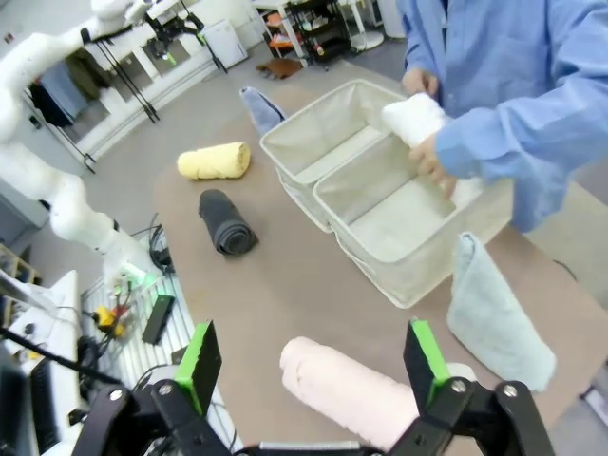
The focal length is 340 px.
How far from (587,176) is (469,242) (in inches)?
68.98

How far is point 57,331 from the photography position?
964mm

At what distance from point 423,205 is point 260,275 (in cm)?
34.9

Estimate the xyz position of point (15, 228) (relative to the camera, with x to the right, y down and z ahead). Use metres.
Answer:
(-3.991, -0.103, 3.566)

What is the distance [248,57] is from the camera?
389.1 centimetres

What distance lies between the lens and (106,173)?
3492 mm

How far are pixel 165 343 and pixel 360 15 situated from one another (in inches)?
133.60

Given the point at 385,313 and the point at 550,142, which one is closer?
the point at 550,142

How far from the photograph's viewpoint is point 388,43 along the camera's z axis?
292.1cm

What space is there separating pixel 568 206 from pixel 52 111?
4778 mm

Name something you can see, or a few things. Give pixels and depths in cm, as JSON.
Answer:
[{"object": "pink roll", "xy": [348, 390], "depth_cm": 42.7}]

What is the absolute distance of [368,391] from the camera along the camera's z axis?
0.417 m

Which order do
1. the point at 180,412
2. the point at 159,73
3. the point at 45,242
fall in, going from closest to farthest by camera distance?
the point at 180,412, the point at 45,242, the point at 159,73

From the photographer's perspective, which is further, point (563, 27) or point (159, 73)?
point (159, 73)

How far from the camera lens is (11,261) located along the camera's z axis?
8.526ft

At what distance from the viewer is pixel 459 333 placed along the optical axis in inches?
17.58

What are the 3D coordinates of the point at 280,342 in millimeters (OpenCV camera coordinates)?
(-42, 187, 587)

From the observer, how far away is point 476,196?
1.463ft
